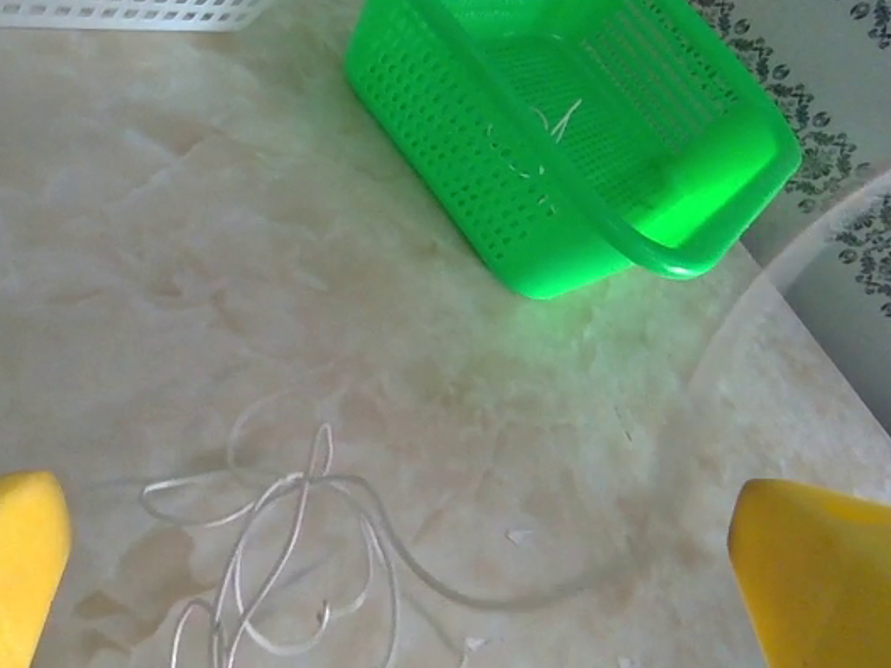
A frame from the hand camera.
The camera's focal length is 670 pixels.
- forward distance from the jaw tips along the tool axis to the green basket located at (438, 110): 0.280 m.
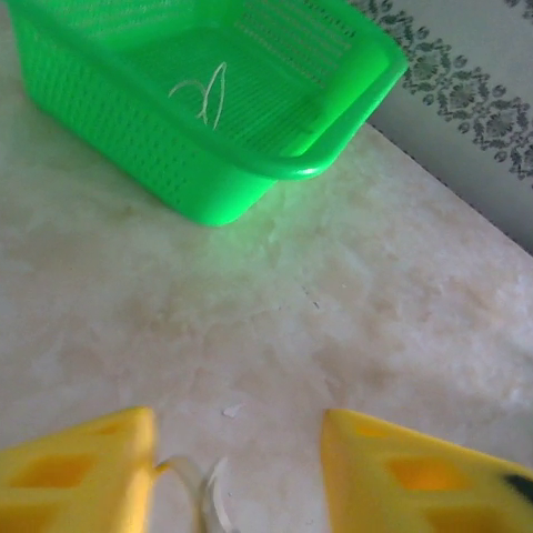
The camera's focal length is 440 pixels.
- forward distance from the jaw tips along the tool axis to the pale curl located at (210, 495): 0.077 m.
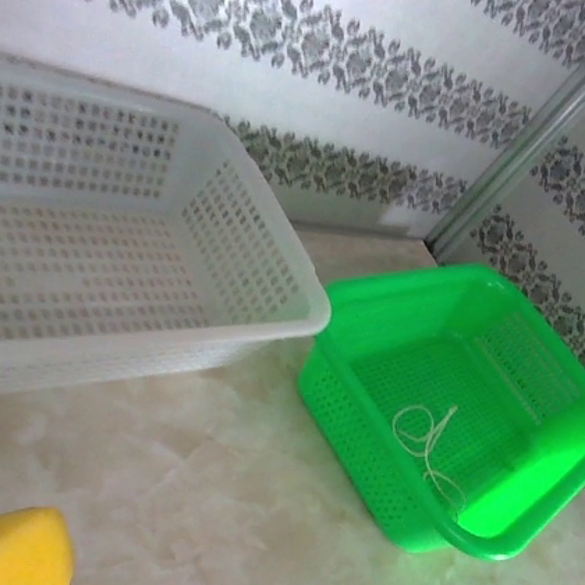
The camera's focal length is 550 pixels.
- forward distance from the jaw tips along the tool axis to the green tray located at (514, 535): 0.241 m.
